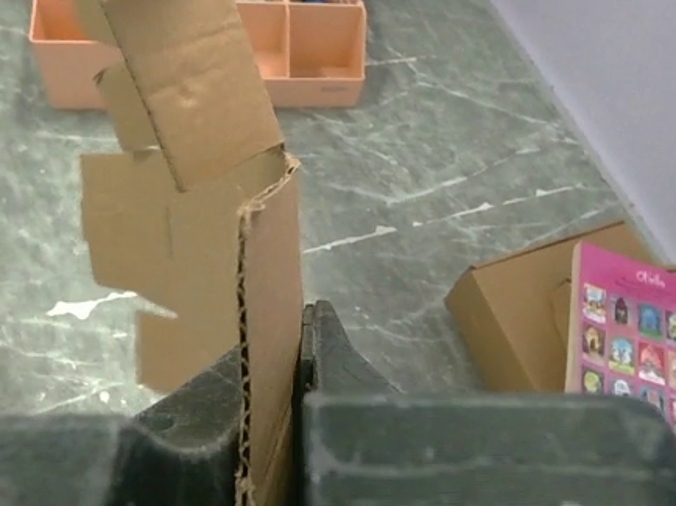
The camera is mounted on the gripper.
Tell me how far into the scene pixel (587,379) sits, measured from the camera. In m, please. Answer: It's about 0.454m away.
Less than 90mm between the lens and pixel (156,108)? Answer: no
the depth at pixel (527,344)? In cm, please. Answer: Around 50.6cm.
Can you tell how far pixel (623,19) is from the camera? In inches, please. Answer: The depth is 25.8in.
